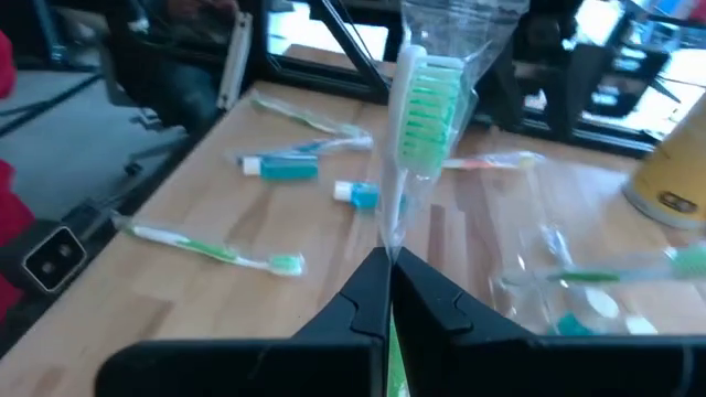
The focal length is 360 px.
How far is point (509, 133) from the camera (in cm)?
60.1
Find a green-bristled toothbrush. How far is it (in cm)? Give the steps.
Pixel: (282, 265)
Endpoints: (116, 226), (303, 268)
Apparent size = √((303 − 116)² + (268 − 226)²) = 192 px
Physical size ≈ 19.6 cm
Depth = focal length × physical size ÷ apparent size = 360 × 19.6 ÷ 192 = 36.8 cm
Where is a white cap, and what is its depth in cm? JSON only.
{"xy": [250, 161], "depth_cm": 43.6}
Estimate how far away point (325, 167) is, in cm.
47.5
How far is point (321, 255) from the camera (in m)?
0.372
